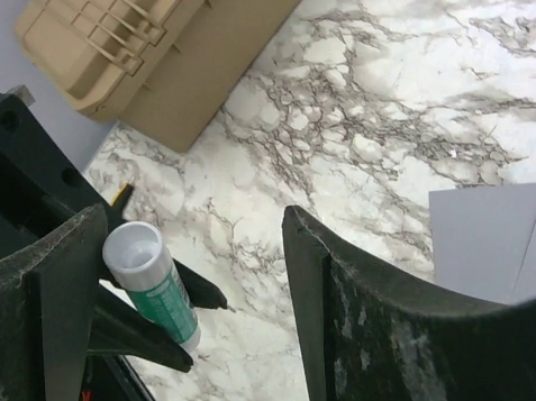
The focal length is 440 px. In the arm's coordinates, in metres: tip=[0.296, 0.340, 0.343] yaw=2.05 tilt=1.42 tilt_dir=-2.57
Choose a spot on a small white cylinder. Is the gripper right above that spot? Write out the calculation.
Small white cylinder: pixel (135, 254)
Where the gripper would land: (401, 334)
Gap right in the picture ≈ -0.019 m
Gap up in the picture ≈ -0.011 m, after correcting for the viewing angle (in raw pixels, the point is above the landing spot)
Picture right, in the arm's axes = (cos(yaw), sin(yaw)) = (cos(2.05), sin(2.05)) = (-0.461, 0.887)
Picture up, in the arm's axes = (-sin(yaw), cos(yaw)) = (-0.887, -0.461)
Move = gap right · picture right + gap up · picture up = -0.019 · (-0.461, 0.887) + (-0.011) · (-0.887, -0.461) = (0.019, -0.012) m
Target = tip + move = (0.296, 0.340) + (0.019, -0.012) = (0.315, 0.328) m
Length of the move = √(0.019² + (-0.012)²) = 0.022 m
Lined up (within 0.02 m)? 0.022 ≥ 0.02, so no
